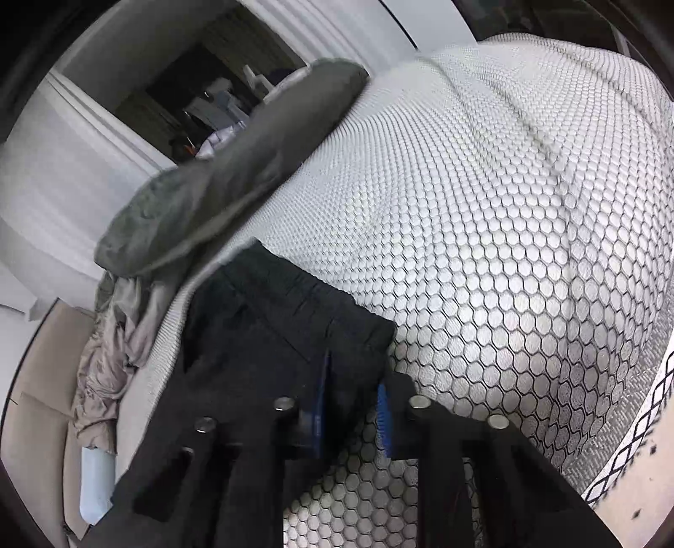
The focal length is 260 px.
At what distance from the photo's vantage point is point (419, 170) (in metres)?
0.242

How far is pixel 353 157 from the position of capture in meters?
0.360

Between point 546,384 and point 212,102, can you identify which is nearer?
point 546,384

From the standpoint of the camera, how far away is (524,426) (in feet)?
0.332

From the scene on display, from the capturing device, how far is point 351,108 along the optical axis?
1.729 feet

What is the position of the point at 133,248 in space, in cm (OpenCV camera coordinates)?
(-58.9, -10.3, 52.5)

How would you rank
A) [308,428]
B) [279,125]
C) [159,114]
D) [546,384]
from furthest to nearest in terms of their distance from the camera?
[159,114] > [279,125] > [546,384] > [308,428]

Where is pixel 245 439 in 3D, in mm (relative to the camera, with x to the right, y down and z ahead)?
(-30, 45, 62)

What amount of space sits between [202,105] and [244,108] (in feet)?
2.520

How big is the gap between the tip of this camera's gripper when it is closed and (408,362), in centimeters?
6.1

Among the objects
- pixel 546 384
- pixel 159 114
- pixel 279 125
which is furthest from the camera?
pixel 159 114

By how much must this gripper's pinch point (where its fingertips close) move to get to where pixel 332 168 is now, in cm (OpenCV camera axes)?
(-2.2, -22.8, 25.7)

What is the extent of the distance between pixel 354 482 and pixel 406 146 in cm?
35.1

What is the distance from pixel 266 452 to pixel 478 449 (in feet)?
0.209

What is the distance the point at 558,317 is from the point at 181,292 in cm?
81.8

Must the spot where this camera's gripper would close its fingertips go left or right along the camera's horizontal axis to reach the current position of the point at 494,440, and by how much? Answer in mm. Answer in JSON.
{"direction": "right", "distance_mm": 44}

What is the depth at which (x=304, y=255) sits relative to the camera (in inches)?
11.86

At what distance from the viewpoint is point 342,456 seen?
157 millimetres

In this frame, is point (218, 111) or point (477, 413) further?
point (218, 111)

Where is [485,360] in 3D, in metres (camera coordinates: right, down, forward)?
(0.086, 0.046, 0.136)

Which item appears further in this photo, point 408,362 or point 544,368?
point 408,362

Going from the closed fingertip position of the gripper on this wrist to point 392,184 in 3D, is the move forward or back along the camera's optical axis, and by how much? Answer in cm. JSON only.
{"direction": "forward", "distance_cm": 13.0}

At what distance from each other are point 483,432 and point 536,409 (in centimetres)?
7.9

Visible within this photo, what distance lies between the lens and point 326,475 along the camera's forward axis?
15.5 cm

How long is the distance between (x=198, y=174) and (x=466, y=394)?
617 mm

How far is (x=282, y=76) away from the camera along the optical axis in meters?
2.177

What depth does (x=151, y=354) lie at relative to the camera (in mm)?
620
